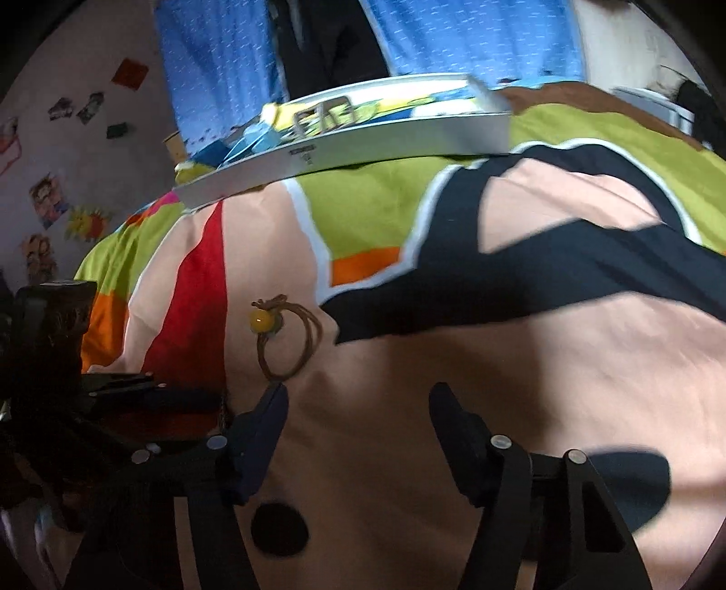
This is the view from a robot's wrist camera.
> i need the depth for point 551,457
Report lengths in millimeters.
~65mm
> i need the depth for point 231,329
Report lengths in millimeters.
~213mm
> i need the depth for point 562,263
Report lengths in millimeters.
~119mm
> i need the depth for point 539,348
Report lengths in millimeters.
~112mm
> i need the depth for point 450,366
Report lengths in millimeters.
~131mm
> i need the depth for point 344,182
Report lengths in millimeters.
~204mm
